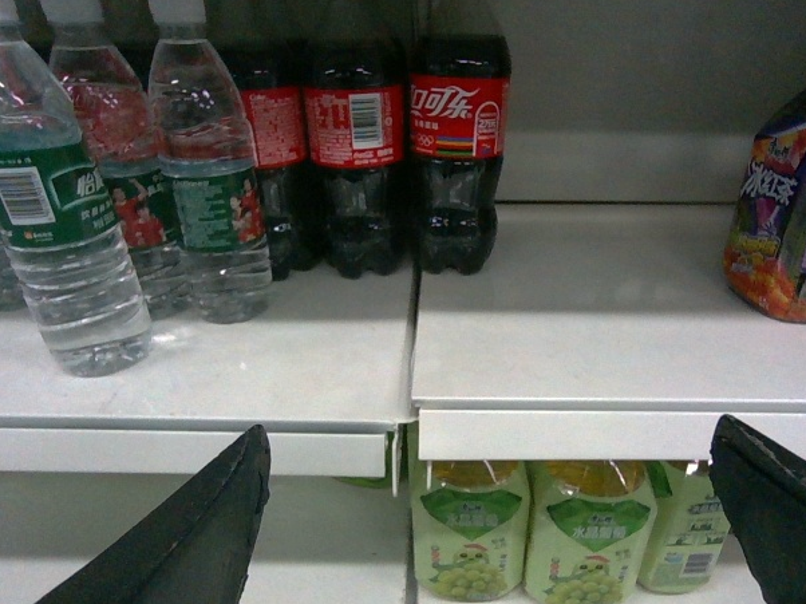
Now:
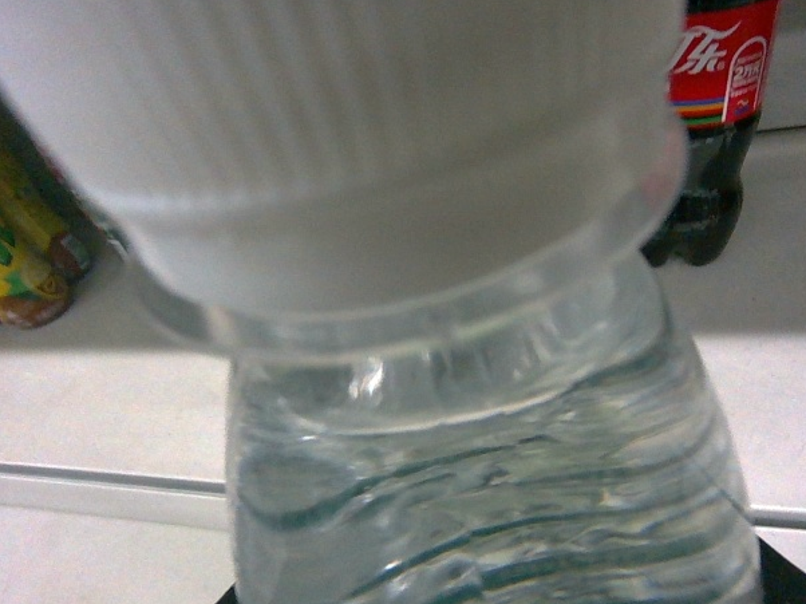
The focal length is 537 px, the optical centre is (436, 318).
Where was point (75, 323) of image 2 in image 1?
out of view
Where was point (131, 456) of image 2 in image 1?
out of view
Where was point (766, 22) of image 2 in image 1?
[497, 93]
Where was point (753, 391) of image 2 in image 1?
[488, 343]
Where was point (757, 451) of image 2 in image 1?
[484, 375]
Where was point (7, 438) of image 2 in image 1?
out of view
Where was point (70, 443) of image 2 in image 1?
out of view
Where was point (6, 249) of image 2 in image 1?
out of view
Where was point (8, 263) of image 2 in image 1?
out of view
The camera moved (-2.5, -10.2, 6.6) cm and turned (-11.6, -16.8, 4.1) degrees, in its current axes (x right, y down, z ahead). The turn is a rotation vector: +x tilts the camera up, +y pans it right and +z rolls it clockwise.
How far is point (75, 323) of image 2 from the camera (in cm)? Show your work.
In image 1: out of view, so can't triangulate
Depth by eye ≈ 52.0 cm
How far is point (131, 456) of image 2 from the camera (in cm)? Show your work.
In image 1: out of view, so can't triangulate
Depth by eye ≈ 36.7 cm
